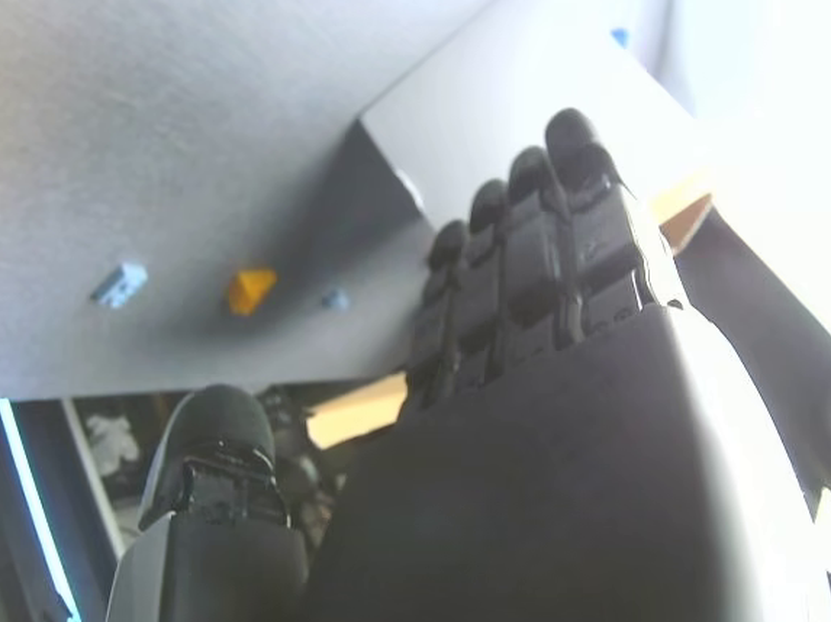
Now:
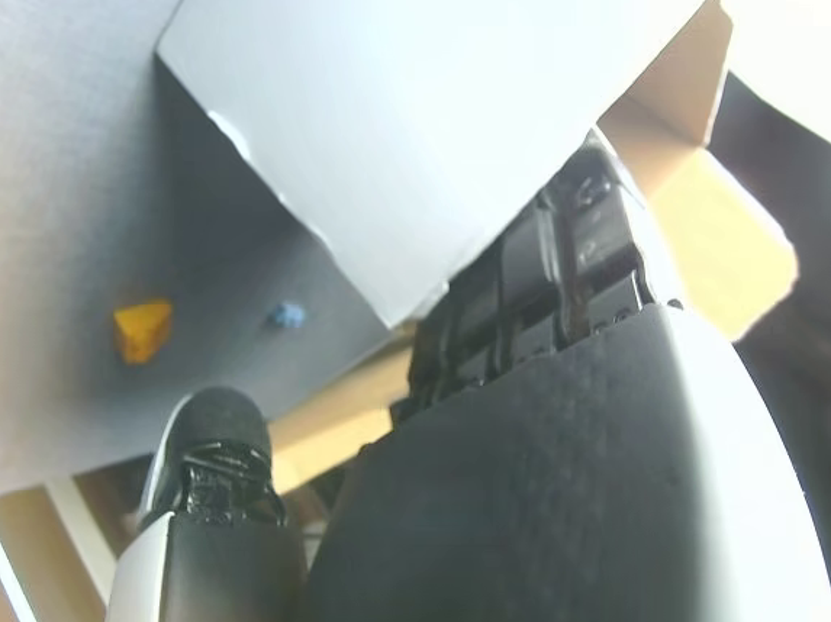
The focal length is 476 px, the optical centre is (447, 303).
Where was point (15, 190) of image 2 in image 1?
[239, 182]
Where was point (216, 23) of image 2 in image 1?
[411, 117]
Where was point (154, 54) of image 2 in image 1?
[356, 120]
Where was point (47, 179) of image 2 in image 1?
[260, 178]
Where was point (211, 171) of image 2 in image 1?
[346, 191]
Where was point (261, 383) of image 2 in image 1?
[292, 351]
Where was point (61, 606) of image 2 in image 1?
[67, 511]
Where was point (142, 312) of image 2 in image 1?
[258, 276]
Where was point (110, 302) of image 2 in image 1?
[240, 265]
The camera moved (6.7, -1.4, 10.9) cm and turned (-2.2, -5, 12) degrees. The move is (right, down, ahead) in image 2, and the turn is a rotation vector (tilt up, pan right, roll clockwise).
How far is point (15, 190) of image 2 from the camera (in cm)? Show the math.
Same point in image 1: (239, 182)
Lens distortion: small
With the camera's turn undone = (239, 182) rotated by (2.2, 5, -12) degrees = (263, 208)
Shift in x = 263 - 15 = 248 px
Pixels from centre = 263 - 447 = -184 px
Depth = (focal length * move right - pixels from centre * move ahead) / shift = (476 * 6.7 - (-184) * 10.9) / 248 = (3189.2 - (-2005.6)) / 248 = 5194.8 / 248 = 20.9 cm
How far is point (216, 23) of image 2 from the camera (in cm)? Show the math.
Same point in image 1: (411, 117)
Lens distortion: small
With the camera's turn undone = (411, 117) rotated by (2.2, 5, -12) degrees = (412, 104)
Shift in x = 412 - 216 = 196 px
Pixels from centre = 412 - 447 = -35 px
Depth = (focal length * move right - pixels from centre * move ahead) / shift = (476 * 6.7 - (-35) * 10.9) / 196 = (3189.2 - (-381.5)) / 196 = 3570.7 / 196 = 18.2 cm
